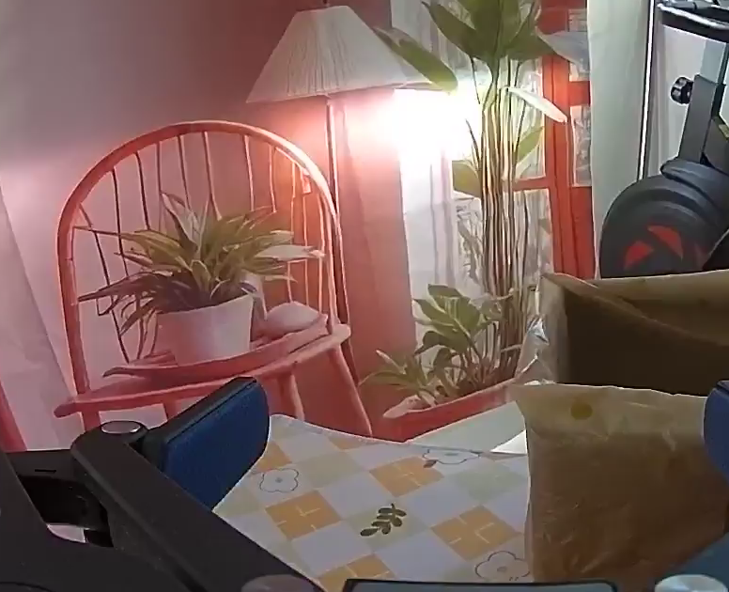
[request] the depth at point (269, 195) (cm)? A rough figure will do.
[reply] ~97cm
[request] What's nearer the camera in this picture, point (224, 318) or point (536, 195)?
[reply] Point (224, 318)
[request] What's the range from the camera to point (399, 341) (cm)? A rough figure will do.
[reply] ~115cm
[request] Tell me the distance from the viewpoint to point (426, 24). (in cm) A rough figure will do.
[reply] ~99cm
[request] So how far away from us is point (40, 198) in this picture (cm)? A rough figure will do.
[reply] ~83cm
